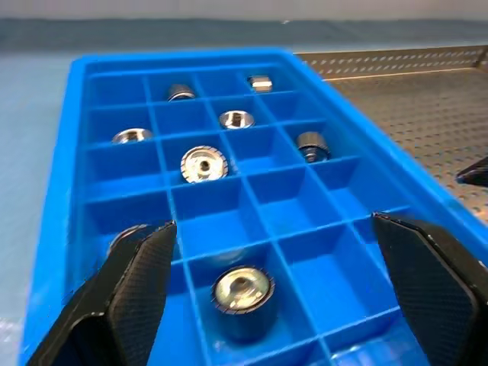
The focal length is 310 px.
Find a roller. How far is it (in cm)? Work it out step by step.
Location: (242, 288)
Edge pixels: (244, 266), (244, 341)
Size in pixels = 341 − 266 = 75 px
Real size ≈ 3.9 cm
Distance from the camera = focal length × real size / size in pixels = 310 × 3.9 / 75 = 16.1 cm
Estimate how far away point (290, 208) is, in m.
0.238
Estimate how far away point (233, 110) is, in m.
0.286
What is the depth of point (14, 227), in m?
0.203
